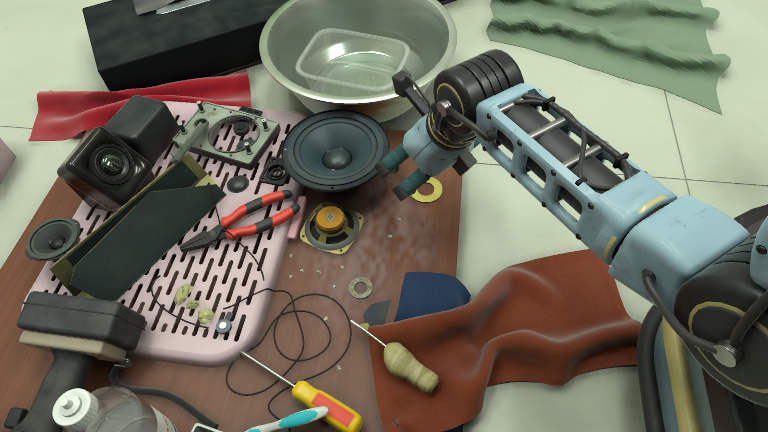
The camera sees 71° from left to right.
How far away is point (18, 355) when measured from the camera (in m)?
0.673

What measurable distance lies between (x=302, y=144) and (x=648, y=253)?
52.1 cm

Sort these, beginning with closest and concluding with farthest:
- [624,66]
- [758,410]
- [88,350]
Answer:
[758,410] → [88,350] → [624,66]

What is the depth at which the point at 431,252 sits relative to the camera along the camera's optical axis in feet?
2.427

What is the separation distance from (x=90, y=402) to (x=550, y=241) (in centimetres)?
58.6

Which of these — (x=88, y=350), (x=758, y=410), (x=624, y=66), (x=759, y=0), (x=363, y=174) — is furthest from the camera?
(x=759, y=0)

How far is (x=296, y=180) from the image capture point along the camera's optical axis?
736mm

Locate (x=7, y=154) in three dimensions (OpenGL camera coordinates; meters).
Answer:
(-0.611, 0.100, -0.872)

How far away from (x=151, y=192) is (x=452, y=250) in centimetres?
40.8

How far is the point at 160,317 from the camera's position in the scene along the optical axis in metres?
0.676

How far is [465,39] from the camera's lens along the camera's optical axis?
3.387 feet

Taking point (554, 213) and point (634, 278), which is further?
point (554, 213)

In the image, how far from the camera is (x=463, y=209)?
800mm

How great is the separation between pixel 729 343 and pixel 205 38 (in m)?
0.881

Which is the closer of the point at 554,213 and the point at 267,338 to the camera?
the point at 554,213

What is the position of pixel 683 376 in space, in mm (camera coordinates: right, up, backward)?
(266, -142, -477)

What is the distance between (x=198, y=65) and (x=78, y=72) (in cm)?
25.3

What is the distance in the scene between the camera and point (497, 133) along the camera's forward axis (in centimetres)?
49.0

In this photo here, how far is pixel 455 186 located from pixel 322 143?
0.208 m

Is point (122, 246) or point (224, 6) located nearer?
point (122, 246)

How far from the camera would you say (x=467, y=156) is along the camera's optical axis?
617 millimetres

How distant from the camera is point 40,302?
2.010 feet

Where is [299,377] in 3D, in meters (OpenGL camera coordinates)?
(-0.101, -0.194, -0.645)
